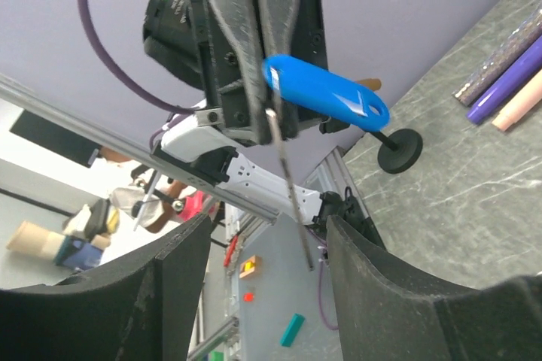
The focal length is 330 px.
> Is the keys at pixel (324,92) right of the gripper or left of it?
Right.
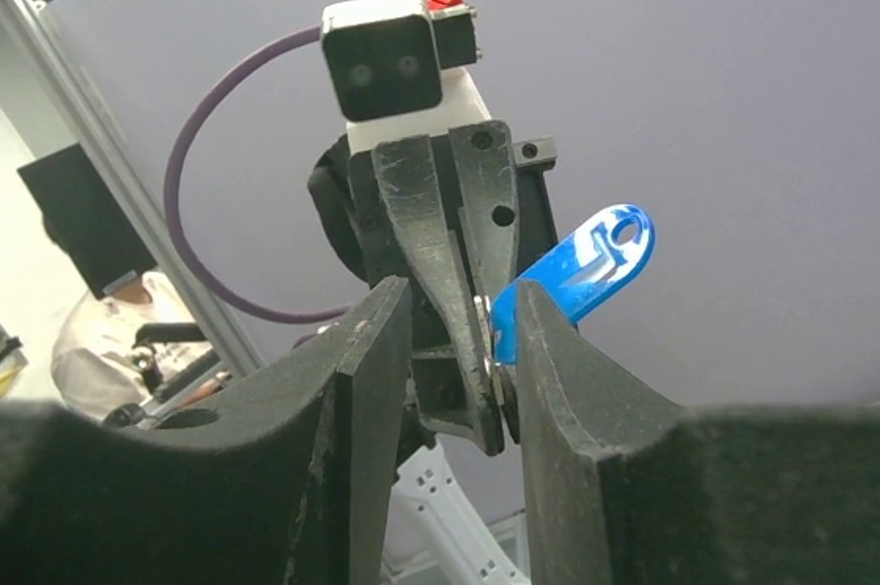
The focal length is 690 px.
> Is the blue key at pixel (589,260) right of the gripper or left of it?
Right.
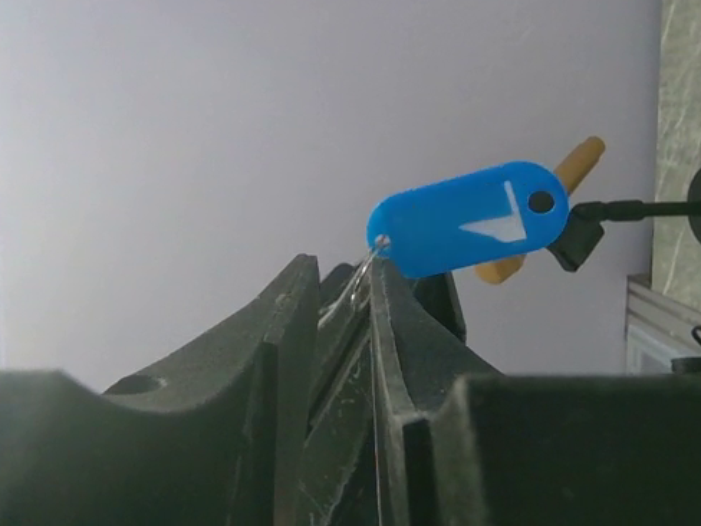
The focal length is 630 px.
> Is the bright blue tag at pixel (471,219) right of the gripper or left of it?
Right.
